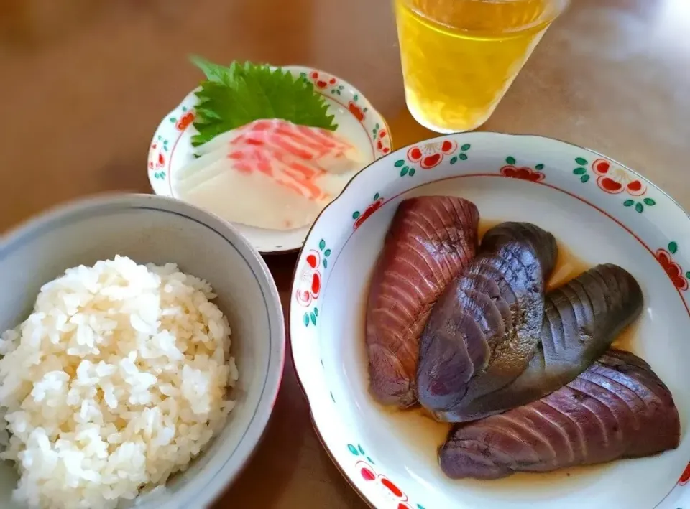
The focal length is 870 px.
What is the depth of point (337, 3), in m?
0.543
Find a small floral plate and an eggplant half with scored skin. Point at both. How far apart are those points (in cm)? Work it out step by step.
Small floral plate: at (339, 106), depth ≈ 48.5 cm
Eggplant half with scored skin: at (572, 424), depth ≈ 34.4 cm
Difference across the image ≈ 17.7 cm
Depth difference = 48.5 − 34.4 = 14.1 cm
Straight-line distance = √(difference across the image² + depth difference²) = √(17.7² + 14.1²) = 22.6 cm
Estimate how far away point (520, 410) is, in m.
0.349
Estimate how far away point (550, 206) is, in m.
0.409
